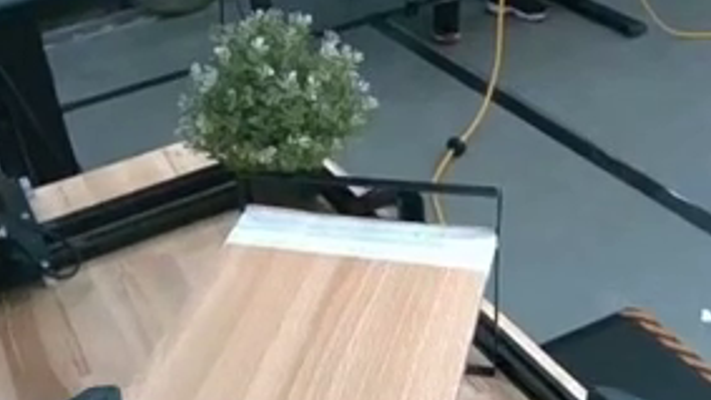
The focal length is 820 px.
Let me know the depth of the surface at (651, 252). 2.14 metres
Depth-wise, which is further back, the surface at (526, 252) or the surface at (398, 86)? the surface at (398, 86)
How far is the surface at (651, 252) away from the surface at (355, 79)? 1.56 metres
What's the depth of the surface at (295, 350) in this frame? 0.50 metres
Find the distance between the surface at (601, 106) and the camera. 2.79 metres
Is the surface at (355, 79) more than 0.5 metres from where the picture was taken? Reply YES or NO. YES
What's the camera depth reading for the surface at (604, 262)? 2.12 metres
Taking depth into account, what's the distance between the surface at (295, 350) and the surface at (601, 106)? 2.47 metres
